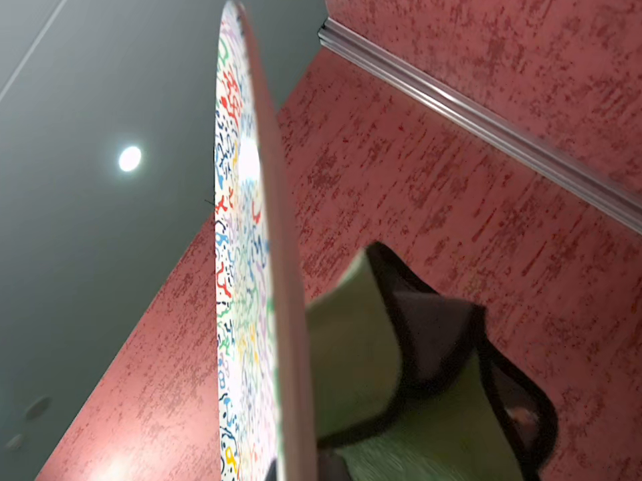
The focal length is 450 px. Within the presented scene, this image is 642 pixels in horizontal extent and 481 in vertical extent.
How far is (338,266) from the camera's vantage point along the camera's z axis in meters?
0.780

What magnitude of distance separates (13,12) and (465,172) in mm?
1505

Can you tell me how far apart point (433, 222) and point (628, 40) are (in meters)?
0.370

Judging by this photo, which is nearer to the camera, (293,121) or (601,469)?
(601,469)

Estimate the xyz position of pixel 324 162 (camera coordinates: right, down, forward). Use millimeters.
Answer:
(4, -134, 809)

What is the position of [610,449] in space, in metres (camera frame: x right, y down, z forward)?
(0.413, 0.280, 0.675)

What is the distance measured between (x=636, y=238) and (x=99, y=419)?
37.19 inches

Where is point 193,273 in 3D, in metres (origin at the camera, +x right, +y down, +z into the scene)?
(-0.238, 0.056, 0.825)

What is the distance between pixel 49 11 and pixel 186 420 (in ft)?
4.671

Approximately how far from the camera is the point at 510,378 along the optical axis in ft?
0.876

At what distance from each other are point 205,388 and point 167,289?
182 mm

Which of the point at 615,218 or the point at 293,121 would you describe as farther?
the point at 293,121

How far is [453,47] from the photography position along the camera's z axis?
0.641 m

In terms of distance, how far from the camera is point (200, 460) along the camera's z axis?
0.779 m

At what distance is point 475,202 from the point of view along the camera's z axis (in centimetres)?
75.3

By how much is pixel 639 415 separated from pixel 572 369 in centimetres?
10.0

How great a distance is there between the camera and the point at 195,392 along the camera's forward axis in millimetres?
795

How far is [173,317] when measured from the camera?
821mm

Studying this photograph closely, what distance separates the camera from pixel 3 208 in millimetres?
1744

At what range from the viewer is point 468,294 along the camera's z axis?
2.416 feet
